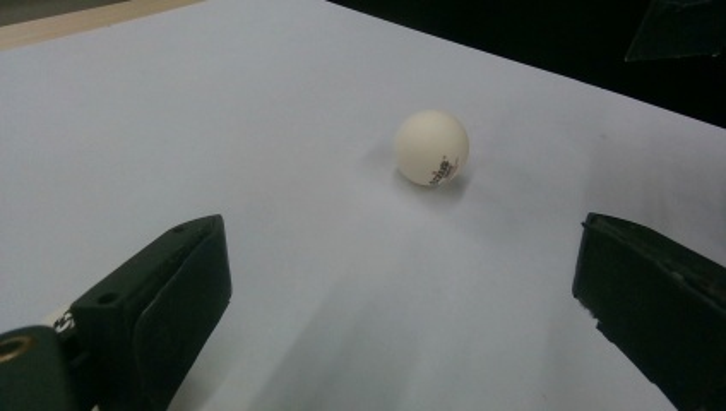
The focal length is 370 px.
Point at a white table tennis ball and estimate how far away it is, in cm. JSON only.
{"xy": [432, 139], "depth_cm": 18.0}
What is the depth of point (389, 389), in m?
0.13
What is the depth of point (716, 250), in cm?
19.9
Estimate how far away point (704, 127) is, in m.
0.30
